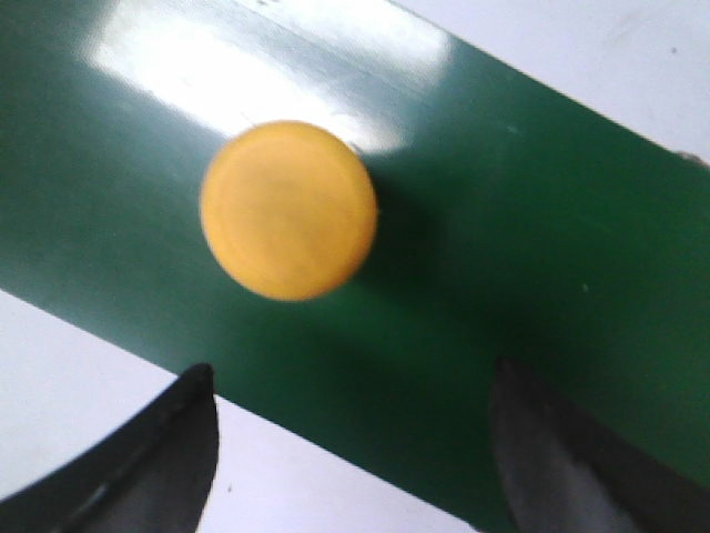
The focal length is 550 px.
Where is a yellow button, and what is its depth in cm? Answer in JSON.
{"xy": [290, 204], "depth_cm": 11.7}
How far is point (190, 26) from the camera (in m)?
0.183
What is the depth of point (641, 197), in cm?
19.0
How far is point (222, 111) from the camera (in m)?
0.187
